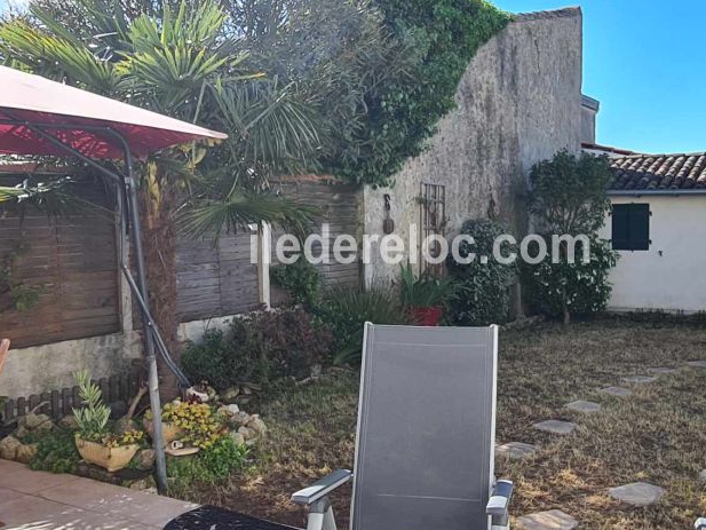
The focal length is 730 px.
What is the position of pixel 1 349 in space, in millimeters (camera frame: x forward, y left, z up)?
(4435, 2020, -486)

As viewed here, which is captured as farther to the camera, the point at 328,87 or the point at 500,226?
the point at 500,226

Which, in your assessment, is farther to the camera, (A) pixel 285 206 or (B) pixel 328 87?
(B) pixel 328 87

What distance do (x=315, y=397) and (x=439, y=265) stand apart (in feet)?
15.6

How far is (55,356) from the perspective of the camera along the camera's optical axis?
23.5ft

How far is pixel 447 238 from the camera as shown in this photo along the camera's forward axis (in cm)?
1216

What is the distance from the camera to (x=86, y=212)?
23.6 feet

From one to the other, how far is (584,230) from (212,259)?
305 inches

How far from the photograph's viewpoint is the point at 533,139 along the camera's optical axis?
14.3 m

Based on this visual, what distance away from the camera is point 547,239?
13.8 meters

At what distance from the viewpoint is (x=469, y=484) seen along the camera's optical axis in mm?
3172

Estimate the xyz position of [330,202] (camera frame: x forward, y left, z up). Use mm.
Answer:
(10108, 300, 878)

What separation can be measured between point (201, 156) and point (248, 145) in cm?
40

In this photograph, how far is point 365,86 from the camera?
10225 millimetres

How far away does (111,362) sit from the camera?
25.0ft

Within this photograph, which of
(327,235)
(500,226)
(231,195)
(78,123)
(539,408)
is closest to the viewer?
(78,123)

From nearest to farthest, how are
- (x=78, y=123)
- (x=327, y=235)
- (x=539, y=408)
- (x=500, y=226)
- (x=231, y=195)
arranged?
(x=78, y=123), (x=231, y=195), (x=539, y=408), (x=327, y=235), (x=500, y=226)

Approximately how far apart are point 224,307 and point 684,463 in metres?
5.24

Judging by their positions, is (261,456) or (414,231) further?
(414,231)

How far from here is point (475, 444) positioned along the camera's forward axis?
10.5 feet

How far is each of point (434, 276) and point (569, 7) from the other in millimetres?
7278

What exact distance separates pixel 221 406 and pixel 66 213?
7.48 feet

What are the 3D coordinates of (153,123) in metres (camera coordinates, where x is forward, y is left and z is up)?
(4.37, 1.16, 0.84)
